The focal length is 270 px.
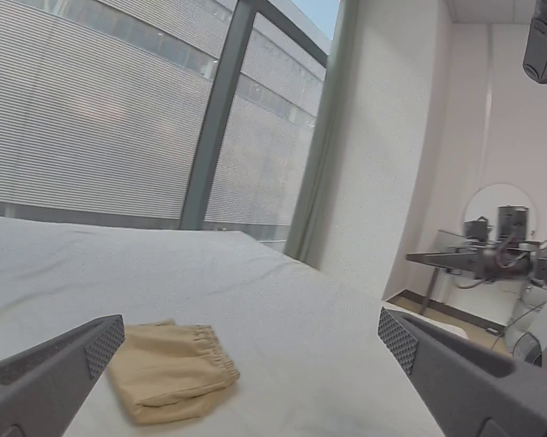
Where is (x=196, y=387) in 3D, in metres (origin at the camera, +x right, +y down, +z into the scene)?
(-0.131, 0.307, 0.442)

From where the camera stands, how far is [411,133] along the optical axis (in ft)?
6.408

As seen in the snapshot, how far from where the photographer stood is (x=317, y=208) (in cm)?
229.8

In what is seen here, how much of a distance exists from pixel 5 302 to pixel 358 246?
84.68 inches

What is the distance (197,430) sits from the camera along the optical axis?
1.267 feet

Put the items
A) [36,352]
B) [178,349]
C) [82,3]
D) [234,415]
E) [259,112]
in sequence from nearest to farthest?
[36,352] → [234,415] → [178,349] → [82,3] → [259,112]

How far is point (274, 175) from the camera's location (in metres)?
2.094

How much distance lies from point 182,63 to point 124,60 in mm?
351

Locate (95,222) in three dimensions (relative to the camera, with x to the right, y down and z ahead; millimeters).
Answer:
(-915, 39, 1241)

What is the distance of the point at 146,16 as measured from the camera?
1.103 metres

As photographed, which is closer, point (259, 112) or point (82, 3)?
point (82, 3)

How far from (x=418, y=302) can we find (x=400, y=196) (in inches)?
46.79

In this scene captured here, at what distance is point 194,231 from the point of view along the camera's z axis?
1579 mm

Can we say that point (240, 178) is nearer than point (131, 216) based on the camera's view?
No

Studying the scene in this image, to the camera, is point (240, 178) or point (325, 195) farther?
point (325, 195)

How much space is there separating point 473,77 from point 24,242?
11.901ft

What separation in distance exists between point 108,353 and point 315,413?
560mm

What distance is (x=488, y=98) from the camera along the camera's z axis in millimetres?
2176

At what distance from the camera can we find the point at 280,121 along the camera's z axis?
1991 mm

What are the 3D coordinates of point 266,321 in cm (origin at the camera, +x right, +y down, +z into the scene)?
(-1.9, 31.7, 82.1)

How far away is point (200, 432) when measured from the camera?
1.259ft

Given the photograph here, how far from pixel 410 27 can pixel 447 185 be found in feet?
4.899

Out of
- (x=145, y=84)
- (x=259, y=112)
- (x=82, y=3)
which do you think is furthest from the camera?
(x=259, y=112)
